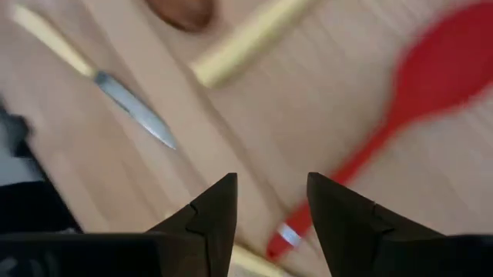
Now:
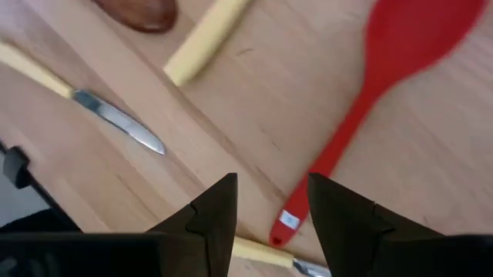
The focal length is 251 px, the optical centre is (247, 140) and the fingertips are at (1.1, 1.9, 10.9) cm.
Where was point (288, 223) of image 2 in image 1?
[286, 237]
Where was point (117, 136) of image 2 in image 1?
[128, 122]
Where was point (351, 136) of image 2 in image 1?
[363, 164]
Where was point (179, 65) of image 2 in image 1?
[209, 66]
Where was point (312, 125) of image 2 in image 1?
[326, 147]
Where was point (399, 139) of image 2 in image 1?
[409, 176]
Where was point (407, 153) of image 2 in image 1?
[415, 191]
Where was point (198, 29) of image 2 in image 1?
[236, 36]
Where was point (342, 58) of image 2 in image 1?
[369, 90]
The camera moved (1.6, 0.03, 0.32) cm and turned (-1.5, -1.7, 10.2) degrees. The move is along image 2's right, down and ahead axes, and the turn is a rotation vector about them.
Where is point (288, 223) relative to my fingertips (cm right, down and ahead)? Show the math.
Match in image 1: (286, 237)
Lens distortion: small
With the camera's turn undone = (286, 237) rotated by (1.5, 1.7, -10.2) degrees = (309, 221)
Shift in x = 309 - 288 = 21 px
Pixels from centre = 309 - 247 = 62 px
Depth = (focal length * move right - pixels from centre * move ahead) / shift = (251 * 1.6 - 62 * 0.32) / 21 = (401.6 - 19.84) / 21 = 381.76 / 21 = 18.2 cm
Right of the camera = (x - centre x) * depth / focal length = (288 - 247) * 18.2 / 251 = 3.0 cm
Down from the camera = (y - centre y) * depth / focal length = (223 - 140) * 18.2 / 251 = 6.0 cm
From the fingertips = (right, down, depth) - fingertips = (3.0, 6.0, 18.2) - (1.1, 1.9, 10.9) = (1.9, 4.1, 7.3) cm
Between the fingers? no
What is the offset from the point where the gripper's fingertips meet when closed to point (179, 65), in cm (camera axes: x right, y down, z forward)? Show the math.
Match in image 1: (209, 66)
Lens distortion: small
With the camera's turn undone = (209, 66) rotated by (1.5, 1.7, -10.2) degrees = (203, 67)
Shift in x = 203 - 179 = 24 px
Pixels from centre = 203 - 247 = -44 px
Depth = (focal length * move right - pixels from centre * move ahead) / shift = (251 * 1.6 - (-44) * 0.32) / 24 = (401.6 - (-14.08)) / 24 = 415.68 / 24 = 17.3 cm
Right of the camera = (x - centre x) * depth / focal length = (179 - 247) * 17.3 / 251 = -4.7 cm
Down from the camera = (y - centre y) * depth / focal length = (65 - 140) * 17.3 / 251 = -5.2 cm
From the fingertips = (right, down, depth) - fingertips = (-4.7, -5.2, 17.3) - (1.1, 1.9, 10.9) = (-5.8, -7.1, 6.4) cm
Between the fingers? no
